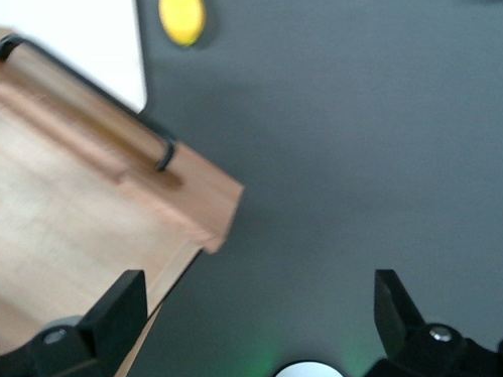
the handle located at 4,47 vert. offset from the tool axis, wrist cam = Up 10.9 cm
the handle located at 4,47 forward offset from fingertips along the gripper's pointing direction = 16.9 cm
sideways move to the handle located at 4,47 = Left 21.4 cm
